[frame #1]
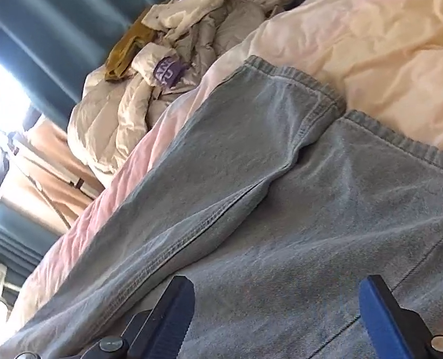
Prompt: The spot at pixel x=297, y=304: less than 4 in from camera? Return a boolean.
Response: false

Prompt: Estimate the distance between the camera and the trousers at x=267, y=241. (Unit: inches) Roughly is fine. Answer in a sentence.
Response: The range from the camera to the trousers at x=267, y=241 is 11 in.

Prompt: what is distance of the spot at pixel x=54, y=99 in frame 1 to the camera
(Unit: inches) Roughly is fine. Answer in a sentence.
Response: The camera is separated from the spot at pixel x=54, y=99 in frame 1 by 52 in.

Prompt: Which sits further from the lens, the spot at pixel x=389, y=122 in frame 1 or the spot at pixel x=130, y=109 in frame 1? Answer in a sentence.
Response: Between the spot at pixel x=389, y=122 in frame 1 and the spot at pixel x=130, y=109 in frame 1, the one that lies farther from the camera is the spot at pixel x=130, y=109 in frame 1.

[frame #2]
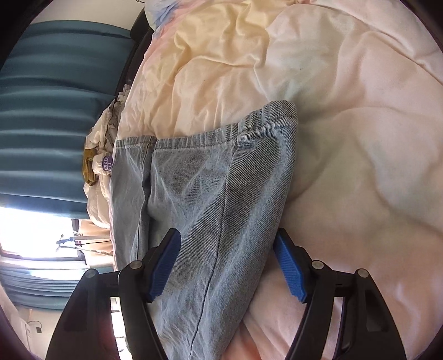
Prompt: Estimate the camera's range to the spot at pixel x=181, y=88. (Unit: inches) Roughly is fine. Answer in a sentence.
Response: The spot at pixel x=181, y=88 is at a depth of 8 in.

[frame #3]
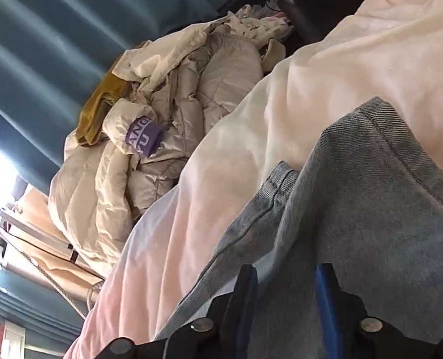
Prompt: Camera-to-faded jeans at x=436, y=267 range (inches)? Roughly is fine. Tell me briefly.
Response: The faded jeans at x=436, y=267 sit 3 in from the camera.

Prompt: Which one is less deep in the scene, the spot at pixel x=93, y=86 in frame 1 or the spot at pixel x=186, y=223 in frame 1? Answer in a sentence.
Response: Comparing the spot at pixel x=93, y=86 in frame 1 and the spot at pixel x=186, y=223 in frame 1, the smaller distance from the camera belongs to the spot at pixel x=186, y=223 in frame 1.

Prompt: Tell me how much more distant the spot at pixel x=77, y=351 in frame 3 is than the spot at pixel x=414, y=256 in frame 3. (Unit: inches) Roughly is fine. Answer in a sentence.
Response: Along the optical axis, the spot at pixel x=77, y=351 in frame 3 lies beyond the spot at pixel x=414, y=256 in frame 3 by 8 in.

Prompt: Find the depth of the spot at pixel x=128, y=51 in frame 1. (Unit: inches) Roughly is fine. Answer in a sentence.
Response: The range from the camera to the spot at pixel x=128, y=51 in frame 1 is 39 in.

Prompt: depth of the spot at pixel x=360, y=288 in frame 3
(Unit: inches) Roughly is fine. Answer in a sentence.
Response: The estimated depth of the spot at pixel x=360, y=288 in frame 3 from the camera is 4 in.

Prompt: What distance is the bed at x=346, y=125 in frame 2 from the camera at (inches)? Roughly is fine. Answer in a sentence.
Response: Looking through the camera, the bed at x=346, y=125 in frame 2 is about 3 in away.

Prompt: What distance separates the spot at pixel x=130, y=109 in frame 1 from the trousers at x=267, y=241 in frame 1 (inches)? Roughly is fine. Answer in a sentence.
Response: From the spot at pixel x=130, y=109 in frame 1 to the trousers at x=267, y=241 in frame 1 it is 34 in.

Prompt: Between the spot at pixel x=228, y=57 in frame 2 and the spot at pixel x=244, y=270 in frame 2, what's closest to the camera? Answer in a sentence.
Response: Of the spot at pixel x=228, y=57 in frame 2 and the spot at pixel x=244, y=270 in frame 2, the lower depth value goes to the spot at pixel x=244, y=270 in frame 2.

